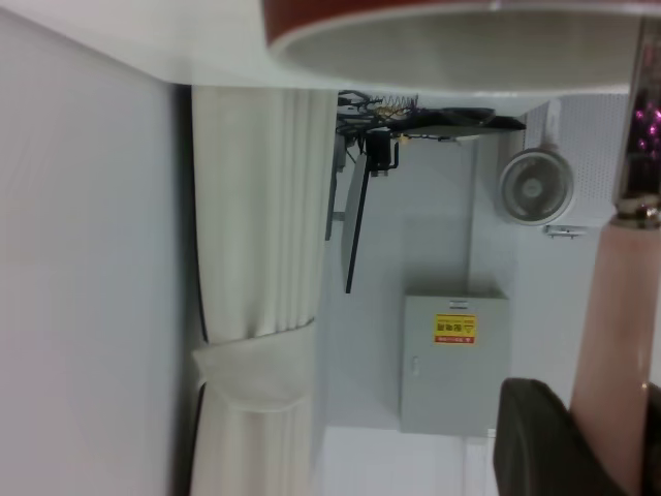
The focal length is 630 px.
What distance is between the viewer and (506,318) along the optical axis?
13.918 ft

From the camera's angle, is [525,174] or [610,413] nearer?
[610,413]

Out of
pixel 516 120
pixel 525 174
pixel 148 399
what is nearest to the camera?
pixel 148 399

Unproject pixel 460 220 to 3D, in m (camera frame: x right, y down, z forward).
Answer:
(0.901, -0.218, 4.196)

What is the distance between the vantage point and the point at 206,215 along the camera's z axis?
0.908 meters

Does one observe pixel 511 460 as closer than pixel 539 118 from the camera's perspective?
Yes

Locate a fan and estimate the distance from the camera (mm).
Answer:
[534, 188], 2812 mm

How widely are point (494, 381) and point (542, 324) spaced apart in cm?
51.5

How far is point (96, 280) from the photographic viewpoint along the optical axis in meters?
0.650

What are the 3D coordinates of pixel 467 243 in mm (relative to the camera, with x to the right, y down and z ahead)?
(950, -66, 4201)

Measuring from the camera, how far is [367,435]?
4427mm

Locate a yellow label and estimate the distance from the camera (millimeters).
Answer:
(454, 328), 4315 millimeters

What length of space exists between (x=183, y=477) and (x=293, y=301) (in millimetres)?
340

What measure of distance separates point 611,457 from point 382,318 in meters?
4.284

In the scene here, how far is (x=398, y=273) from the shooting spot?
14.147ft

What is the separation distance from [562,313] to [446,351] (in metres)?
0.793

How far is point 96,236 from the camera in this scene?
2.112ft

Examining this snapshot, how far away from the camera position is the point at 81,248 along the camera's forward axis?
2.006 feet

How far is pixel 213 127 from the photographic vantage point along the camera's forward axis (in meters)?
0.878
